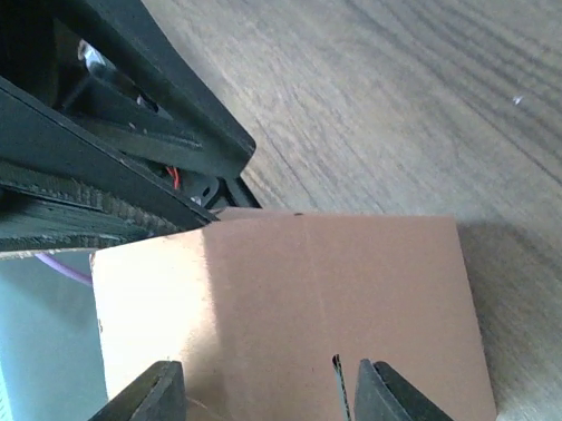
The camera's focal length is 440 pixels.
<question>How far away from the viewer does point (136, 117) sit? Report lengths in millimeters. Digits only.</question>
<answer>133</answer>
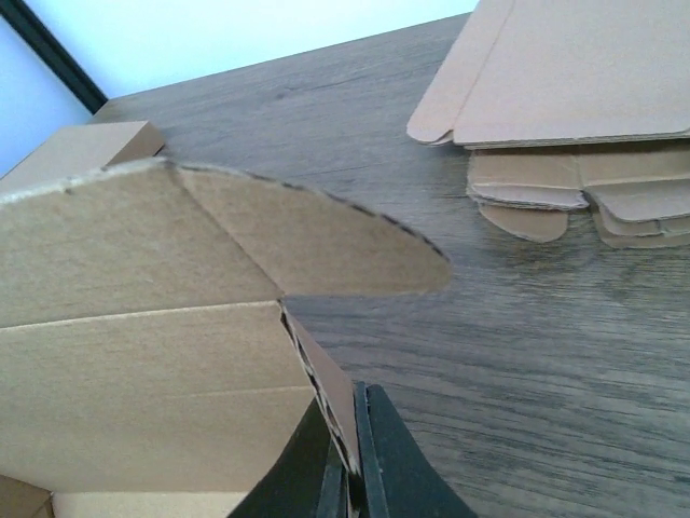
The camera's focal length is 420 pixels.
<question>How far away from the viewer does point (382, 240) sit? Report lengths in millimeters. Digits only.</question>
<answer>61</answer>
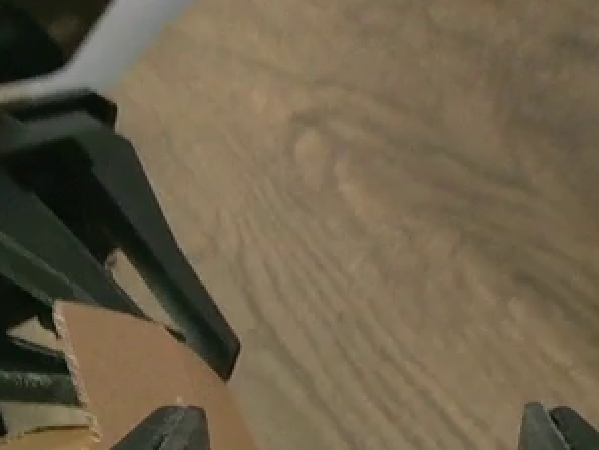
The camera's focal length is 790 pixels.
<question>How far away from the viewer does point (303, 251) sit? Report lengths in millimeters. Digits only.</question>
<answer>475</answer>
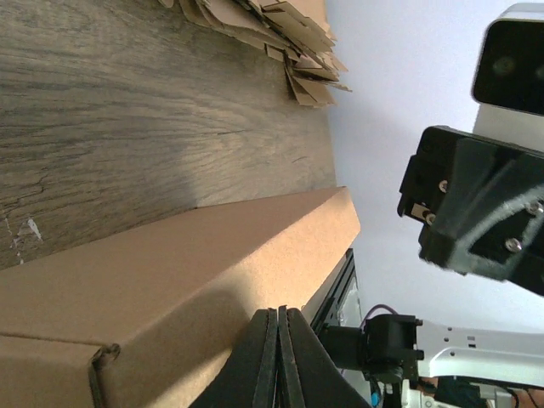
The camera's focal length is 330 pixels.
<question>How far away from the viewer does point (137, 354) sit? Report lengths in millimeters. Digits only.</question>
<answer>62</answer>
